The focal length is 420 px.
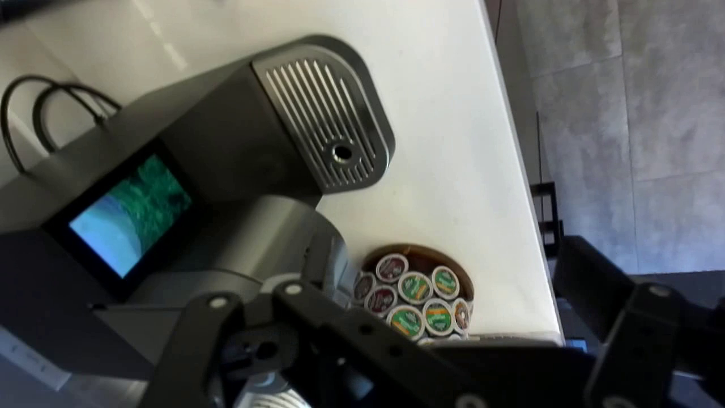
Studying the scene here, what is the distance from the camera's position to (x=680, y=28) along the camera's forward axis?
102.2 centimetres

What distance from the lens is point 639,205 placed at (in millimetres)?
1356

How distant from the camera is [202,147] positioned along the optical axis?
446 millimetres

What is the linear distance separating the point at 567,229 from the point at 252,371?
157.2 centimetres

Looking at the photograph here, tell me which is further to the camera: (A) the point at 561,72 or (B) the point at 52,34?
(A) the point at 561,72

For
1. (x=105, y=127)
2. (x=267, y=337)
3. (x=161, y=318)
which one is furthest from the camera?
(x=105, y=127)

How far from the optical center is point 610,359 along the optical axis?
8.1cm

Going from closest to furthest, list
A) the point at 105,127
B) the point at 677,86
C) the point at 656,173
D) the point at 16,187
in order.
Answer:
the point at 16,187, the point at 105,127, the point at 677,86, the point at 656,173

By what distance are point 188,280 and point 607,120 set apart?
1.266 meters

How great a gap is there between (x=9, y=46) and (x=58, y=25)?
0.068m

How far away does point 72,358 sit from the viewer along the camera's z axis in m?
0.448

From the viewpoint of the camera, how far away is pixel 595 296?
5.24 inches

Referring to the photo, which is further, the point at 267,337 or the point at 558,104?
the point at 558,104

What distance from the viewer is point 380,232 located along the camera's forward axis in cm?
65.6

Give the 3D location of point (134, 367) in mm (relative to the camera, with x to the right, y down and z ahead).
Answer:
(-225, 158, 405)

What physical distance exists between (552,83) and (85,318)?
3.996 feet

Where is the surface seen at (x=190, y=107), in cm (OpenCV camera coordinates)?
(-18.3, -10.3, 43.6)

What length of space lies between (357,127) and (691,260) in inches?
58.46

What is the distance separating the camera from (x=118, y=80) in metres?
0.610

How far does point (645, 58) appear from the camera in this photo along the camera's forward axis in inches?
42.67

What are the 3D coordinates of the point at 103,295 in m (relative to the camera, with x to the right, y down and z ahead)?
(-0.214, 0.073, 0.340)

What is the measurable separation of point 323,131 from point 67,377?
0.505 metres

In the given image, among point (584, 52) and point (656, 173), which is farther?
point (656, 173)
